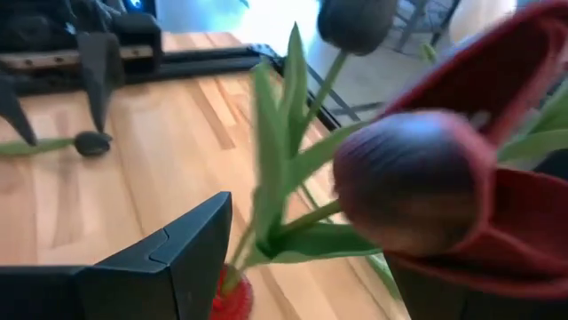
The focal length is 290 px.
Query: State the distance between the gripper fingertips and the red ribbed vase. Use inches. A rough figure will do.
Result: 6 in
